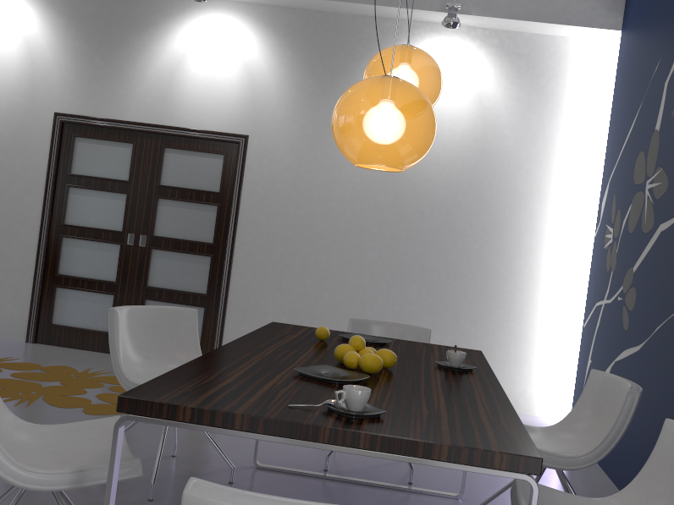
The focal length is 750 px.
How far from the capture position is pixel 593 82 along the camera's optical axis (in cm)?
620

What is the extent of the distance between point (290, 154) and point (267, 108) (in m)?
0.45

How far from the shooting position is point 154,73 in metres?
6.64

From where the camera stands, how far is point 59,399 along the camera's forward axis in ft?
16.2

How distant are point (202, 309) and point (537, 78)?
349 centimetres

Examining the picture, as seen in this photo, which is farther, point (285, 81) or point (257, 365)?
point (285, 81)

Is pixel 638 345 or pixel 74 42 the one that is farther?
pixel 74 42

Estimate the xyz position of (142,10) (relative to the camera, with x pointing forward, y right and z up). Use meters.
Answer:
(6.65, -1.70, 2.13)

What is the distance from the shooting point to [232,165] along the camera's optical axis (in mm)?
6582

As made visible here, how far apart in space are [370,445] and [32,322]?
219 inches

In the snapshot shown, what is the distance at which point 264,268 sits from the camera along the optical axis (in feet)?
21.4

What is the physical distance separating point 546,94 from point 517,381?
7.99ft

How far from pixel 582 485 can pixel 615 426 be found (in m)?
1.49

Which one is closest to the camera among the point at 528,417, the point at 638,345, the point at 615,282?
the point at 638,345

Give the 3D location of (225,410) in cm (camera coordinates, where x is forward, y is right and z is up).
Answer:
(200, -29, -42)

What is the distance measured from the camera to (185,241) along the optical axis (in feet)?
21.8

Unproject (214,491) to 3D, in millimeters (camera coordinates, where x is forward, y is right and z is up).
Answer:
(1340, -216, -424)

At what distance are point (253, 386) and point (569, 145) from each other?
4654 mm

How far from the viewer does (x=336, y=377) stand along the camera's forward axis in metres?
2.60

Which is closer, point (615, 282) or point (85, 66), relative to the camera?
point (615, 282)

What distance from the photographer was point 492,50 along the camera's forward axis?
6.30 metres

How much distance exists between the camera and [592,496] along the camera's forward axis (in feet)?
13.8

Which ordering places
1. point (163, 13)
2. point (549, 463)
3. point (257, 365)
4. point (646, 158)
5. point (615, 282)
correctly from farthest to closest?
point (163, 13) > point (615, 282) > point (646, 158) > point (549, 463) > point (257, 365)
